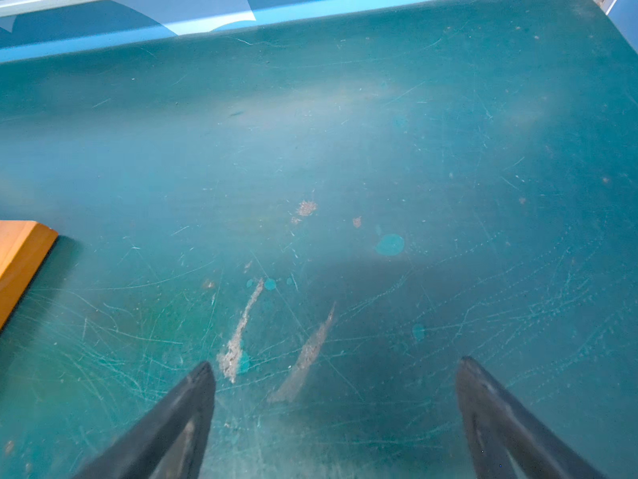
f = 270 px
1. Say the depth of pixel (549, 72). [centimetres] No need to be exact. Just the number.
23
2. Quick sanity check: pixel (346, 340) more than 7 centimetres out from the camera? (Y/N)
Y
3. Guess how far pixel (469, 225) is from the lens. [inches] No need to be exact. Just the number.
7
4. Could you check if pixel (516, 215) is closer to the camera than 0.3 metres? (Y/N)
Y
